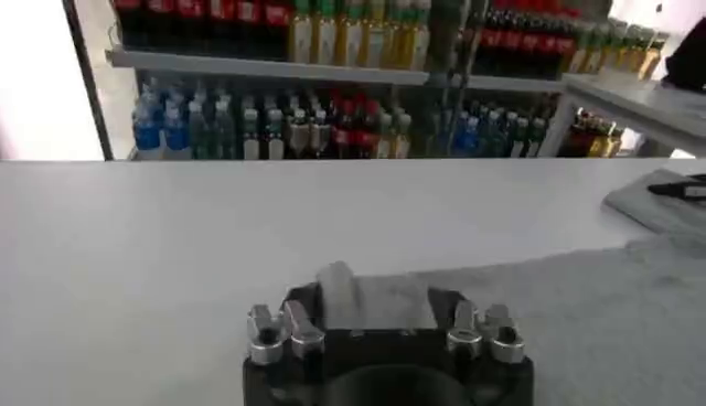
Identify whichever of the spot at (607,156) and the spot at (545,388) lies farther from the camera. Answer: The spot at (607,156).
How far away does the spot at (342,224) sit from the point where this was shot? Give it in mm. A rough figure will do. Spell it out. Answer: Three hundred millimetres.
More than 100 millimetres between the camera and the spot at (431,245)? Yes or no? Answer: Yes.
